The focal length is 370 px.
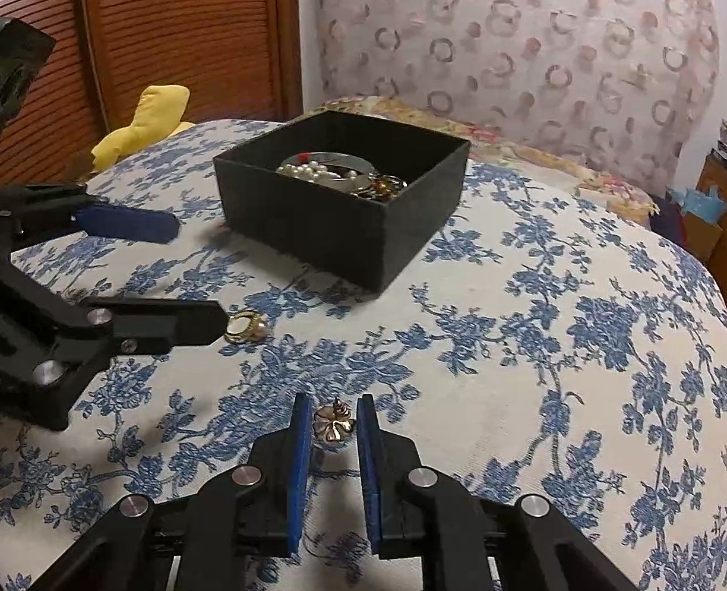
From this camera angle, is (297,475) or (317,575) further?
(317,575)

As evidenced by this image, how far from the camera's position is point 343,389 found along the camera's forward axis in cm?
15.9

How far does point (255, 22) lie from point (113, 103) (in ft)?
2.016

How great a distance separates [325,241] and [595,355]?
0.167 meters

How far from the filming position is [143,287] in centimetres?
20.4

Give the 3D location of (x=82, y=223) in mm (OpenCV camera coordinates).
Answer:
(-136, -38, 138)

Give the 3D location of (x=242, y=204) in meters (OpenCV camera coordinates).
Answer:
(-0.077, -0.060, 0.221)

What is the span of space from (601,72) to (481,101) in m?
0.740

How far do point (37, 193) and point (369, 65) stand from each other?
2.233 m

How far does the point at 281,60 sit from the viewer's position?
1.180 m

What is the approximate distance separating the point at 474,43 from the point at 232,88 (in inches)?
52.97

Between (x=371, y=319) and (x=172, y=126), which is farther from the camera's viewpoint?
(x=172, y=126)

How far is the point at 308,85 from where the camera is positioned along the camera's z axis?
2.083m

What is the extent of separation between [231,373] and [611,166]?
219.1 cm

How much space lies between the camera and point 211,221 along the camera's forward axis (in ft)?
0.847

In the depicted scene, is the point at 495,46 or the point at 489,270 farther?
the point at 495,46

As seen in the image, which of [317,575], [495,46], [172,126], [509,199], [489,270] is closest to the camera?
[317,575]

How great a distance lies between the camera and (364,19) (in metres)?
1.700

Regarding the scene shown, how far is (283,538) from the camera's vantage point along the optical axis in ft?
0.203

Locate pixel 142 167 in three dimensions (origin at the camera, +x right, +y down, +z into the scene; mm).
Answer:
(-255, -156, 354)

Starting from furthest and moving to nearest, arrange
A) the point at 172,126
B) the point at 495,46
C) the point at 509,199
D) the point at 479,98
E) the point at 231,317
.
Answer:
the point at 479,98
the point at 495,46
the point at 172,126
the point at 509,199
the point at 231,317

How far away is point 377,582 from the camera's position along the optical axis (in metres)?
0.099

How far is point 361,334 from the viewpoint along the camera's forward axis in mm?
184
